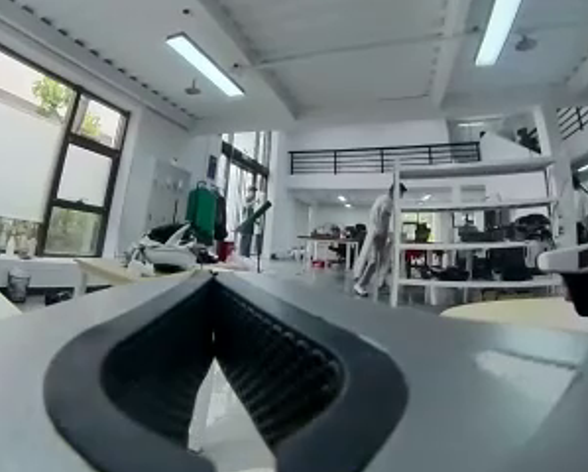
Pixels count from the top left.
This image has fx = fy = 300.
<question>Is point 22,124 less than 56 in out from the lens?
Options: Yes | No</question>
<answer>No</answer>
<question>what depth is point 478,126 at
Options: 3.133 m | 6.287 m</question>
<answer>6.287 m</answer>
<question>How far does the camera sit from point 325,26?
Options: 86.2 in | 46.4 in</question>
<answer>86.2 in</answer>
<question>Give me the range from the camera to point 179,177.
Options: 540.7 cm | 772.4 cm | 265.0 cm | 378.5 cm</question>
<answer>378.5 cm</answer>
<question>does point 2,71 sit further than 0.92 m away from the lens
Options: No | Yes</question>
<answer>Yes</answer>
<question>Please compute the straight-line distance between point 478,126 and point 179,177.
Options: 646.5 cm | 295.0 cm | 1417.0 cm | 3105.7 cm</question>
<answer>646.5 cm</answer>
